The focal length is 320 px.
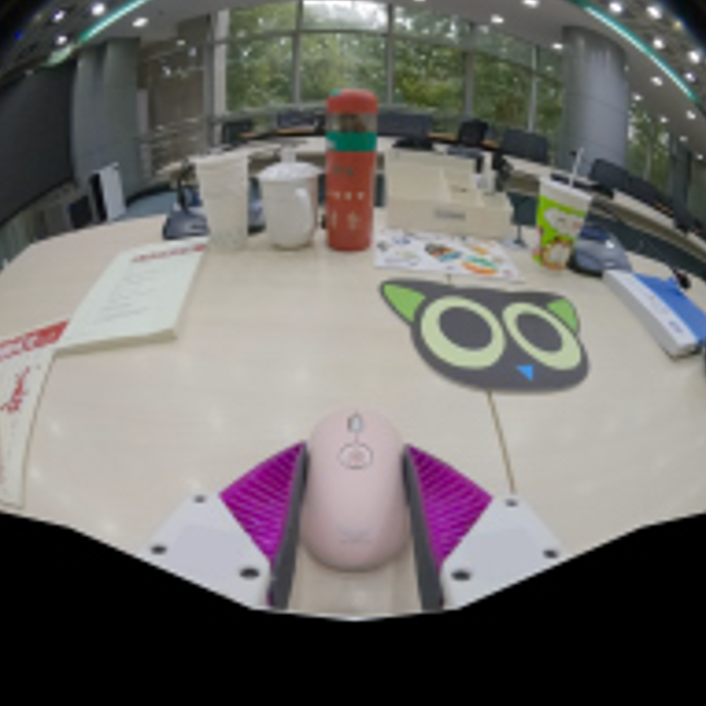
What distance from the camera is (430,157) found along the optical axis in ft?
1.71

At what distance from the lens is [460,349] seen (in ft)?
0.93

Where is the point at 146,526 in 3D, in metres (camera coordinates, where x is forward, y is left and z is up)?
(0.150, 0.131, -0.114)

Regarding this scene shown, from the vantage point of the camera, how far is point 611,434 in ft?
0.67

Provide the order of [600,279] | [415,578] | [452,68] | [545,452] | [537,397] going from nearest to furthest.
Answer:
[415,578] < [545,452] < [537,397] < [600,279] < [452,68]

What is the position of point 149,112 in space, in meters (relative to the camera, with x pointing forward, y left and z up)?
(3.277, 3.369, 3.813)

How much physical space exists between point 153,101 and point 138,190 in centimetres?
159.2

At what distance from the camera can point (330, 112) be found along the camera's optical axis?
0.32m

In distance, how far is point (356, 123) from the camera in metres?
0.32

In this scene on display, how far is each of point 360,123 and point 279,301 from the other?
0.24 meters

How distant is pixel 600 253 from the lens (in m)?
0.43

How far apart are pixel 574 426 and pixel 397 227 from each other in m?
0.40

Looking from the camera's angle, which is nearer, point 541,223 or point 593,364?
point 593,364

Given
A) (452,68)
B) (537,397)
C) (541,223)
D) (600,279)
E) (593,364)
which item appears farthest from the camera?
(452,68)

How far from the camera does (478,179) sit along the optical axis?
499mm

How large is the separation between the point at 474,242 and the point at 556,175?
4.594 feet

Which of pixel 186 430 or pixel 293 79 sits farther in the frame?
pixel 293 79

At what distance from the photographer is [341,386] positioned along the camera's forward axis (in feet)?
0.83

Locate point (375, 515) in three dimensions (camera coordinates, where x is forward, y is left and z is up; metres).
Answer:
(0.127, -0.009, -0.071)

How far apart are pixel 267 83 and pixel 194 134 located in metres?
1.42

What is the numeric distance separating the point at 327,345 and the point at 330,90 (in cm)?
519.7

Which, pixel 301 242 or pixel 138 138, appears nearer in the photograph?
pixel 301 242

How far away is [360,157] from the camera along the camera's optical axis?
34.4 cm
